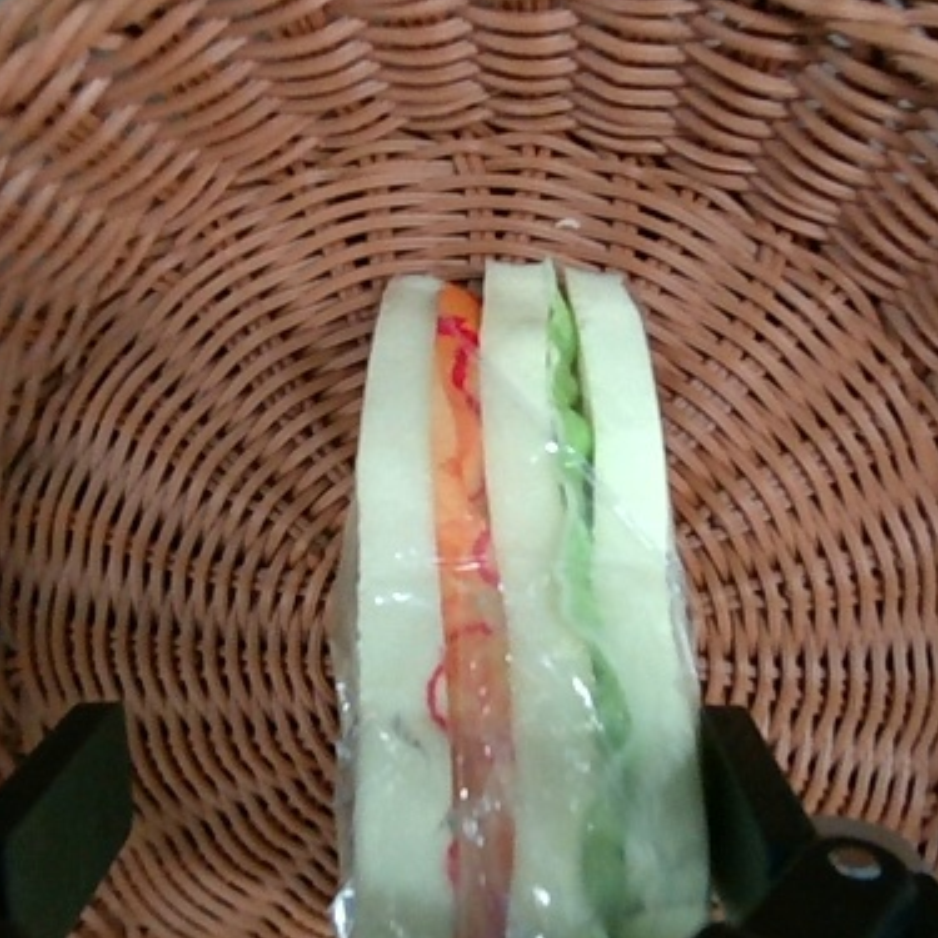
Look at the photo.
Considering only vertical motion in the image, which direction moves the gripper toward the basket at pixel <136, 298>?

up

In the frame, is the basket at pixel <136, 298> to the right or to the left of the sandwich at pixel <524, 626>?

left

hey, quick one: if someone slid the sandwich at pixel <524, 626> over to the basket at pixel <136, 298>, would it be getting closer to the camera or farther from it?

farther

Considering only the vertical axis of the image, is the basket at pixel <136, 298> down or up from the sandwich at pixel <524, 626>?

up

